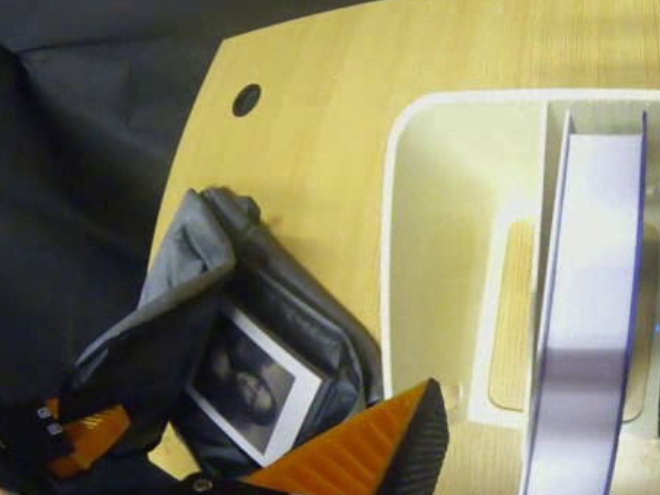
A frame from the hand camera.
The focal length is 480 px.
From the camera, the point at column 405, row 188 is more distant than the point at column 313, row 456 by 15.7 cm.
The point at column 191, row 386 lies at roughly 53.4 cm from the camera.
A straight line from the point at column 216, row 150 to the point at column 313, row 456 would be 62.8 cm long.
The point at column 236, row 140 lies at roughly 65.2 cm from the camera.
